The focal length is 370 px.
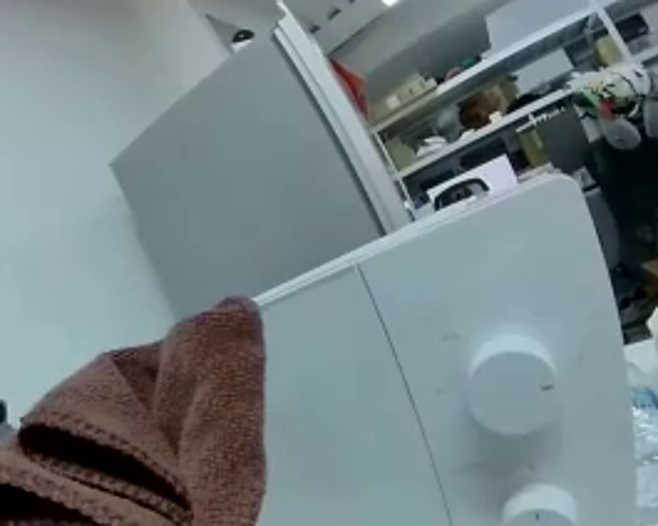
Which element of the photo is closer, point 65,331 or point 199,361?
point 199,361

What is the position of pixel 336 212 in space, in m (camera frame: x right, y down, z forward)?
(0.015, -0.098, 0.753)

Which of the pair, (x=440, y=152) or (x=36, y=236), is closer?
(x=36, y=236)

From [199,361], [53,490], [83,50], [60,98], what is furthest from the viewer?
[83,50]

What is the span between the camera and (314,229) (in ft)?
2.515

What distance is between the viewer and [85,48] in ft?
3.760

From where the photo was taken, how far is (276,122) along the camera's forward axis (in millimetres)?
760

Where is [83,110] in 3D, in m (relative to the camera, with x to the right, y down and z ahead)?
(-0.729, -0.526, 1.016)

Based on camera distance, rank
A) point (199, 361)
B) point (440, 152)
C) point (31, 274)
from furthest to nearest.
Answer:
point (440, 152) → point (31, 274) → point (199, 361)

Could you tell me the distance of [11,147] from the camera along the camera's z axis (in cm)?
76.4

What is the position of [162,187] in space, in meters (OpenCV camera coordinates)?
(-0.378, -0.192, 0.834)

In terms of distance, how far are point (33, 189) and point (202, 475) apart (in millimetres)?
1021

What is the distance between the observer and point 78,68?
1.073 m

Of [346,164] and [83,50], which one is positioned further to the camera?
[83,50]

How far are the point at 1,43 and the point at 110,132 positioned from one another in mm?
480

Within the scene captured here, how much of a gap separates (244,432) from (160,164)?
871 mm

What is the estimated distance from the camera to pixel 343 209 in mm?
748

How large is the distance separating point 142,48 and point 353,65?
2.367 metres

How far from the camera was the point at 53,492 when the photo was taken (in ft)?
0.198

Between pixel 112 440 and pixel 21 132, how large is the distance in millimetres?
1134

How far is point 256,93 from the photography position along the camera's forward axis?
762 millimetres

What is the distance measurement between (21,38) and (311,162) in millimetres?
1103

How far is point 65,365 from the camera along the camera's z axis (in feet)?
2.171
